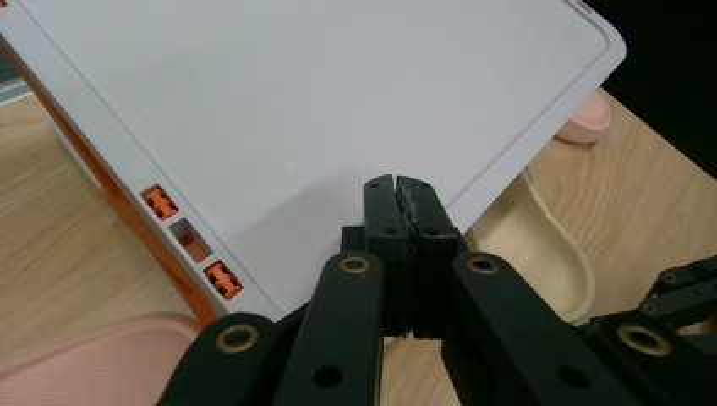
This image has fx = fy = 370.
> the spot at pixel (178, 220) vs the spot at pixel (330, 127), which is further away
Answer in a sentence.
The spot at pixel (330, 127) is farther.
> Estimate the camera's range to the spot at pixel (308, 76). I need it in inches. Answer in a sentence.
I'd estimate 5 inches.
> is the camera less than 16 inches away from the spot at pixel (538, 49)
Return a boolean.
true
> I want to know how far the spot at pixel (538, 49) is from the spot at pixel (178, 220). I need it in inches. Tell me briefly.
Around 7 inches, point to point.
